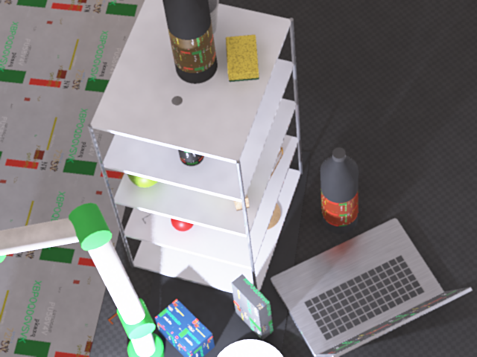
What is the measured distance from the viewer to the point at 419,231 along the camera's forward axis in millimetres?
3427

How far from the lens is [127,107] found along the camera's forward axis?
9.484 feet

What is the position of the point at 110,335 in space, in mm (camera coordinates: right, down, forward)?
(-304, 375, 3346)

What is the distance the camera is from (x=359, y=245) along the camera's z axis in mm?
3403

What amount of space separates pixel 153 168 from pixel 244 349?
0.54 meters

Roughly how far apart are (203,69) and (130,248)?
2.417ft

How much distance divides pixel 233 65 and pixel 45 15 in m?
1.92

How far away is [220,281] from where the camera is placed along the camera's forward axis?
133.29 inches

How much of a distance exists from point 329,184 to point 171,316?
0.48 metres

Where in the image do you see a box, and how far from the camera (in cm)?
(252, 306), 318.7 cm

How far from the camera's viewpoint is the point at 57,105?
4.49m

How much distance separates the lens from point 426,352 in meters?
3.27

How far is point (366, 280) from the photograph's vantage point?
3.36m

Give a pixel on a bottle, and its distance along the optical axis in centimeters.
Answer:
(339,192), 326.0 centimeters

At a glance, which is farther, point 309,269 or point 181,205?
point 309,269

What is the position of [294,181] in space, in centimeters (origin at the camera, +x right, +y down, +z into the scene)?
(14.0, 0.8, 350.9)

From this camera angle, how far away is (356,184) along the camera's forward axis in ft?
10.76

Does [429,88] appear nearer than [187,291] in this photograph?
No

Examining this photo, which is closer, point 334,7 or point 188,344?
point 188,344
